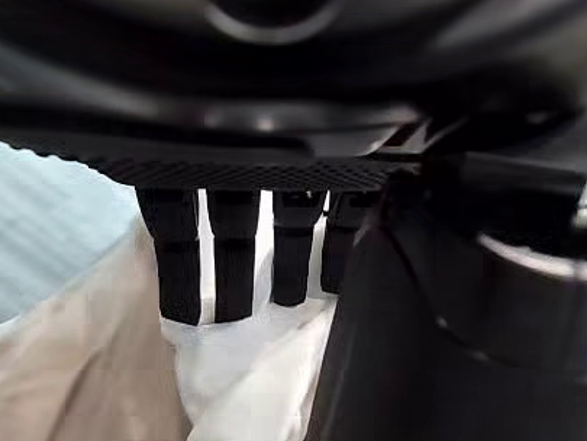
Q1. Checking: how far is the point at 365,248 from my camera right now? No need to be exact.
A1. about 6 cm

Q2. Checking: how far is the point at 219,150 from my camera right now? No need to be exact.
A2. about 6 cm

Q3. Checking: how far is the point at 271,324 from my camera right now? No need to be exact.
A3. about 17 cm

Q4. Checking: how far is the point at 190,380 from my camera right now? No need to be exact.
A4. about 17 cm

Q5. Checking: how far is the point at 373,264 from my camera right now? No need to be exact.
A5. about 6 cm

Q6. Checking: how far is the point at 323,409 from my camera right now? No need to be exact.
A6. about 7 cm

